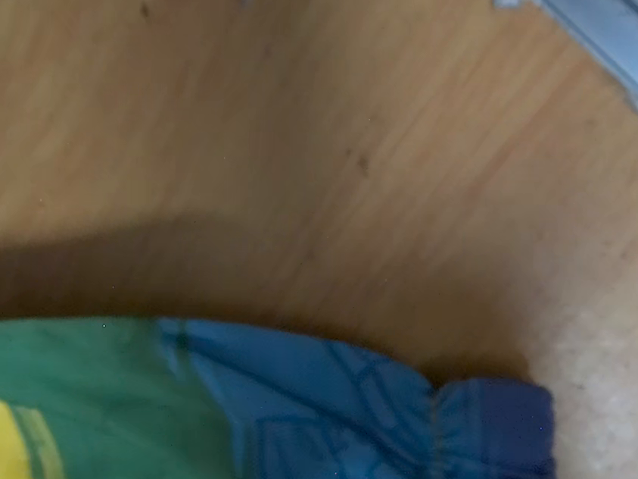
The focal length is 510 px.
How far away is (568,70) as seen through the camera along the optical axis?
0.278 ft

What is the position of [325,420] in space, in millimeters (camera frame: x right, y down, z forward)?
(1, 30, 88)

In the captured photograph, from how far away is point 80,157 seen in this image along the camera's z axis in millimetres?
100

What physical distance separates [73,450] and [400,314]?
0.069 meters

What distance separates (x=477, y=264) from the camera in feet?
0.291

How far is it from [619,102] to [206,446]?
91 mm

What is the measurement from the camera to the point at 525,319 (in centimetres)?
8.8

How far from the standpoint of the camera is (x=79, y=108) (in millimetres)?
99

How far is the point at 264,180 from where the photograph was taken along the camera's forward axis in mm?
94

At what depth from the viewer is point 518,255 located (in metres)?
0.087

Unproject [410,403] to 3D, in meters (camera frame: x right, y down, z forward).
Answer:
(0.016, 0.027, 0.086)

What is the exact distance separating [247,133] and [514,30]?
0.156 feet

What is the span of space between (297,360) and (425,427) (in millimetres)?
25

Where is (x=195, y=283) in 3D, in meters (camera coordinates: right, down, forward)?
(-0.023, 0.008, 0.099)

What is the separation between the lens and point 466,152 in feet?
0.287

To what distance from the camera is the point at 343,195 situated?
9.2cm

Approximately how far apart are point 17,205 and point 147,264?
0.028 metres
